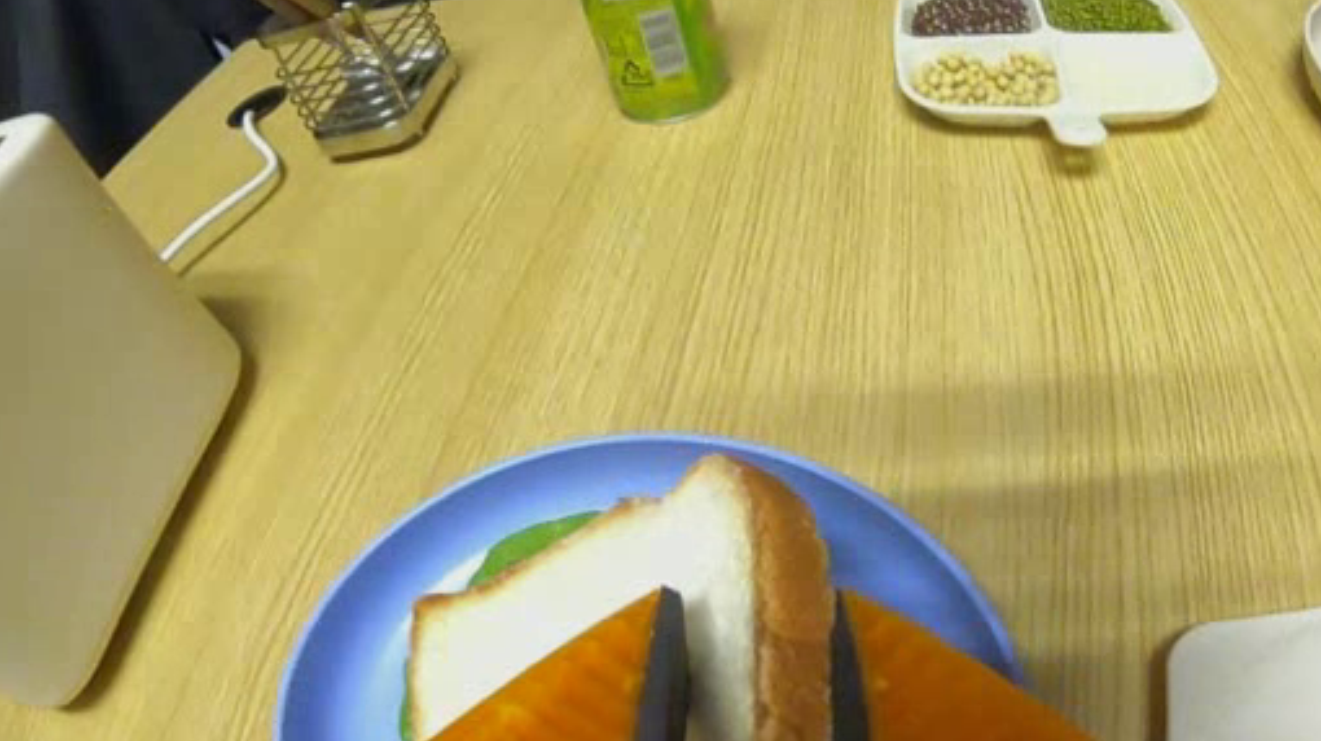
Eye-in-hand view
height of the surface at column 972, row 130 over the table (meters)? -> About 0.000 metres
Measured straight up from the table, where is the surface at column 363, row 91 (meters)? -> About 0.043 metres
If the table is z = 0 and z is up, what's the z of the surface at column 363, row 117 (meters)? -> About 0.029 metres
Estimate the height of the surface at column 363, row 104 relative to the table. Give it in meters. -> About 0.038 metres
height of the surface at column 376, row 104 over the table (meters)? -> About 0.036 metres
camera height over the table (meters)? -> About 0.243 metres
